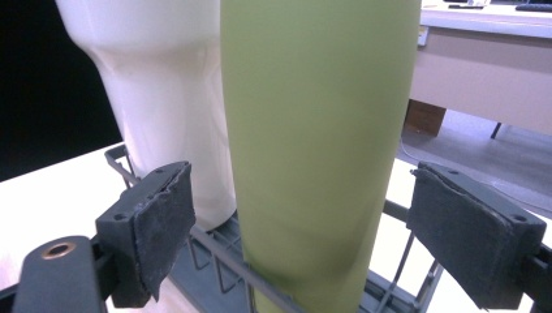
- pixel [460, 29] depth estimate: 1261 mm
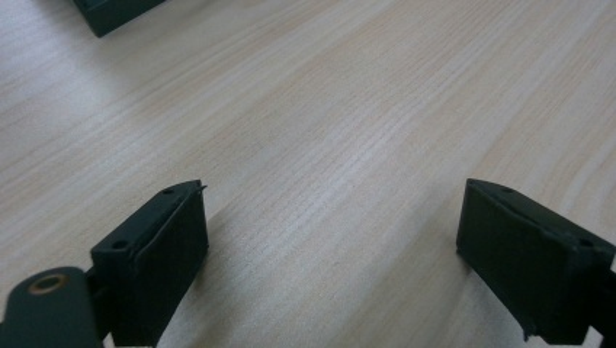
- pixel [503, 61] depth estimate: 148 mm
